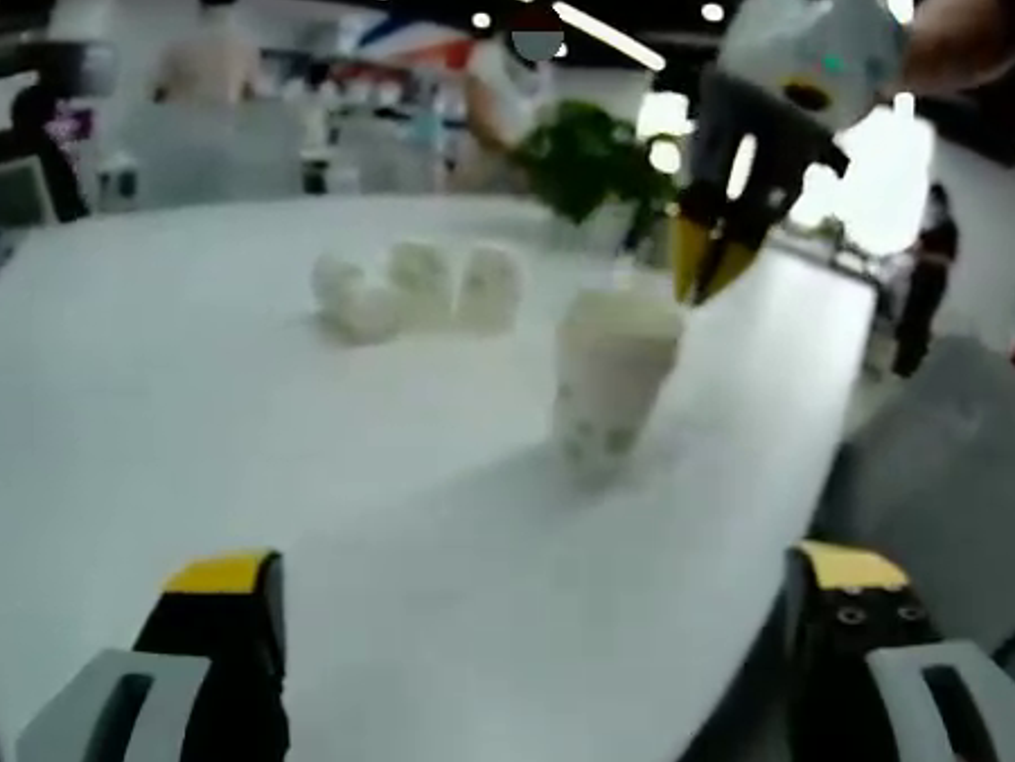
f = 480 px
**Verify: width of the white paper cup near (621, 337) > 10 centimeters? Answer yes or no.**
no

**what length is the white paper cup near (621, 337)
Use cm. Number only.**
10.9

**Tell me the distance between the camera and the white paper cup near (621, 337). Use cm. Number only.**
24.1

